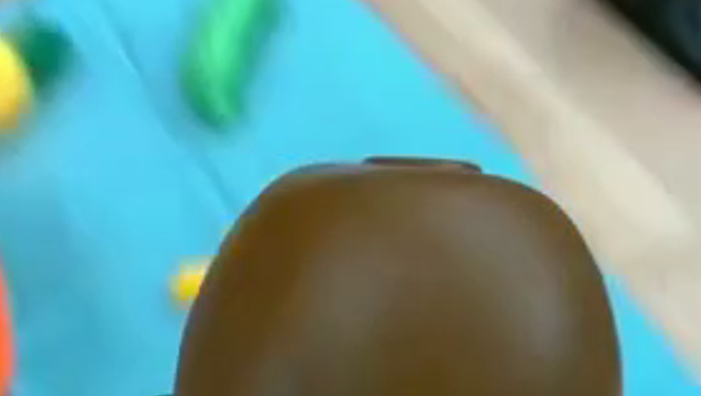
**Which is the more faraway one, the spot at pixel column 460, row 384 or the spot at pixel column 21, row 175?**
spot at pixel column 21, row 175

**Which is the more faraway one, the spot at pixel column 167, row 3 or the spot at pixel column 434, row 228?**
spot at pixel column 167, row 3

**Which is the more faraway one, the spot at pixel column 553, row 157 or the spot at pixel column 525, row 324?**
spot at pixel column 553, row 157

**I want to know how far the spot at pixel column 36, row 382 is from the camera. [centimetres] Just the number.**
31.1

**Tell me the distance between the spot at pixel column 21, row 175 and the spot at pixel column 434, row 228. [centimetres] Just the number.**
33.1

**How far is the spot at pixel column 167, row 3 away from the spot at pixel column 460, row 384? [centimetres] Just the number.**
38.1

**Work out how far the spot at pixel column 553, row 157 is from the spot at pixel column 525, row 324. [centimetres] Just the number.**
28.4

